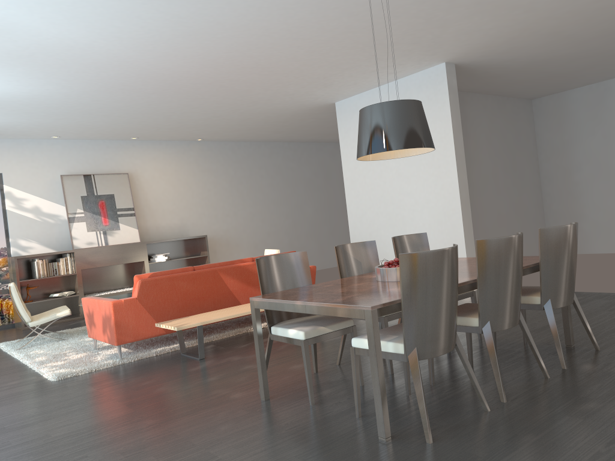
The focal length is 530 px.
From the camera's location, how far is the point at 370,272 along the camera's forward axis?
4.41m

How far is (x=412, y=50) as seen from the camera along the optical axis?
6.56 meters

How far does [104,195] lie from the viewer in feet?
31.9

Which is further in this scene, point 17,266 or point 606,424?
point 17,266

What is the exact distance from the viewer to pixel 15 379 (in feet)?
16.8

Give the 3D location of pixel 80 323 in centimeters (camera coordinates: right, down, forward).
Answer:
(-355, 154, 835)

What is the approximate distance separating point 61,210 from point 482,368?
8048mm

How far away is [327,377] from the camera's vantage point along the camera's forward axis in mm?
4040

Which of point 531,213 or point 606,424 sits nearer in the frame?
point 606,424

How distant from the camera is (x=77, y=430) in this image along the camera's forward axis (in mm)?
3470

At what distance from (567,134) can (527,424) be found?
884cm

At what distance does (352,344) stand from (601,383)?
156cm

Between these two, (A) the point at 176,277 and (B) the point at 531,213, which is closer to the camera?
(A) the point at 176,277

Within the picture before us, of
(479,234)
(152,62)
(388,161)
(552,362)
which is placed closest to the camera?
(552,362)

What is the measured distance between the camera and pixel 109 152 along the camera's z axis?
10044mm

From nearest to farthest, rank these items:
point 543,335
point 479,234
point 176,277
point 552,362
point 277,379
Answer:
point 552,362, point 277,379, point 543,335, point 176,277, point 479,234

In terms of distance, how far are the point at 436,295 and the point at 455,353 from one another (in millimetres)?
1704

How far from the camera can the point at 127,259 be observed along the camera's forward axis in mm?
9432

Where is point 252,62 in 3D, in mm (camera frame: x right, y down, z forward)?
(-653, -1940, 6329)

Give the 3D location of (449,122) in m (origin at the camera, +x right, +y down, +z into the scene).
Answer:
(1.94, -1.41, 7.27)

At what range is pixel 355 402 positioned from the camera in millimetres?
3151

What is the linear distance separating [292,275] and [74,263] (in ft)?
20.1

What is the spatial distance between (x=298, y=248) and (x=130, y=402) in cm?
885
